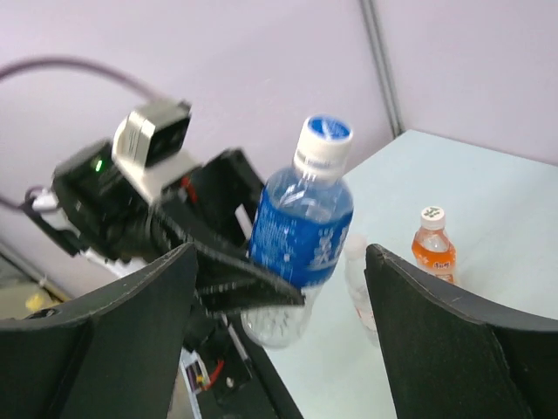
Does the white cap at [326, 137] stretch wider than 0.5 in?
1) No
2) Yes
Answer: 2
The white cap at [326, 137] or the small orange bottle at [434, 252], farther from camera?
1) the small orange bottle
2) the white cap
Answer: 1
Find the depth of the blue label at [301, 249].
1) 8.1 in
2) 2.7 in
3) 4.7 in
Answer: 1
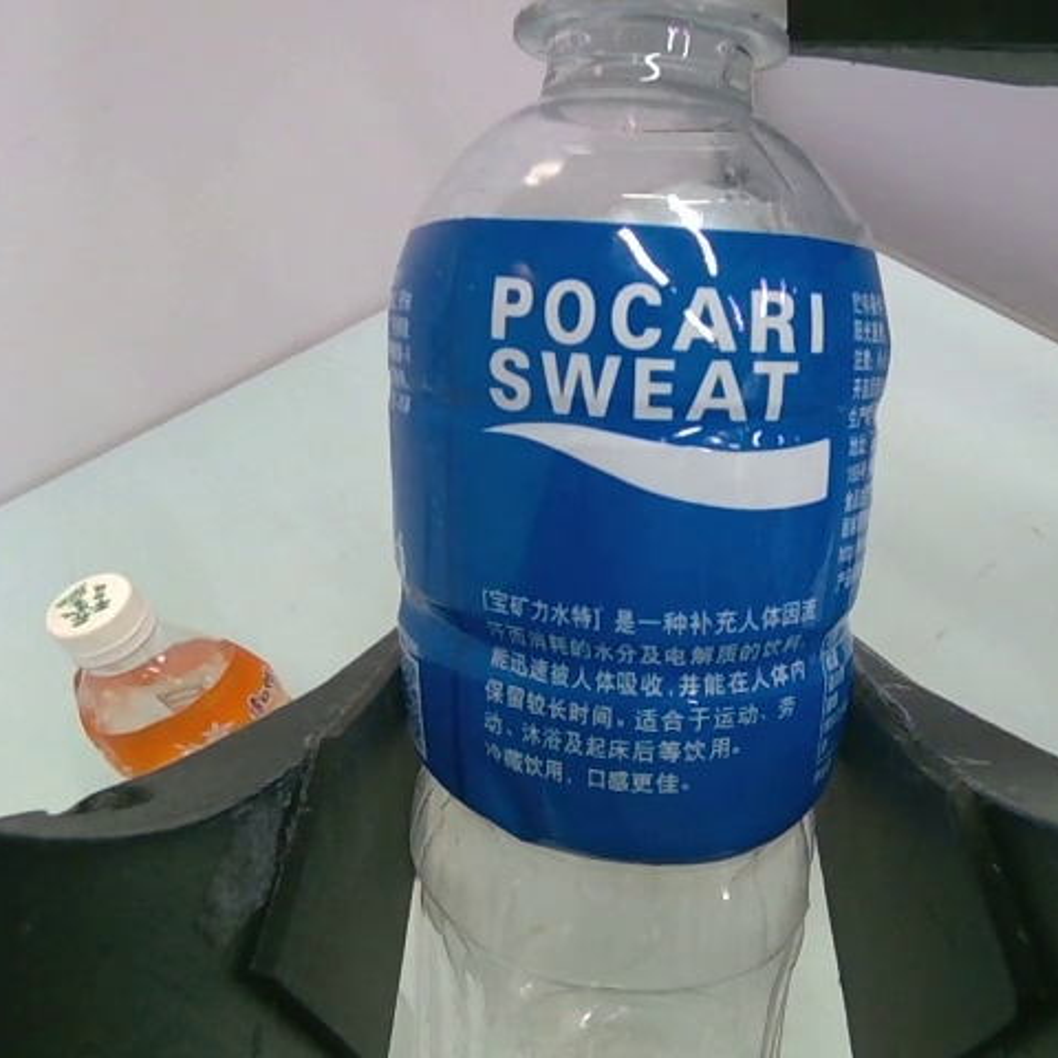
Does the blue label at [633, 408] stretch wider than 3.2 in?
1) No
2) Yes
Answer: 1
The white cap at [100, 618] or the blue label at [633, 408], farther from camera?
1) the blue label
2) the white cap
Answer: 2
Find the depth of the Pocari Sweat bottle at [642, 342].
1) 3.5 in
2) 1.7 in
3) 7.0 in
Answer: 1
